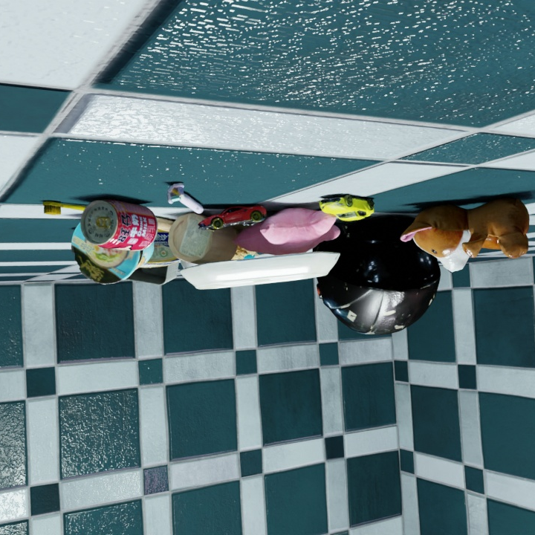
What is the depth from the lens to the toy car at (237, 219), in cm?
103.6
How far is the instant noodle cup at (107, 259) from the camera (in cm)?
108.6
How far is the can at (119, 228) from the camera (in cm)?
93.1
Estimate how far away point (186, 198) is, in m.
0.900
